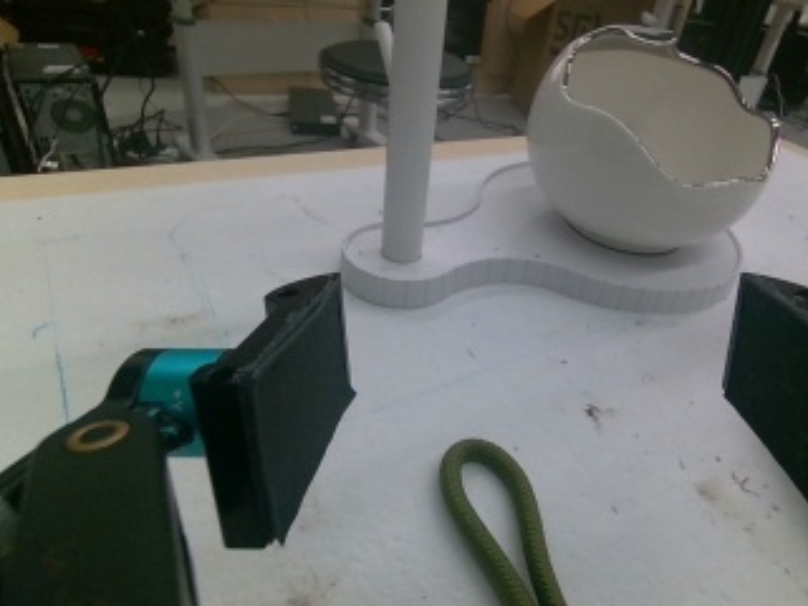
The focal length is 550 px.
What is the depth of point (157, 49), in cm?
217.7
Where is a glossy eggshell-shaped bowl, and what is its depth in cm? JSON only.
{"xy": [677, 183], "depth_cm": 25.5}
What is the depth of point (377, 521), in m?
0.165
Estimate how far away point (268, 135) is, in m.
2.030
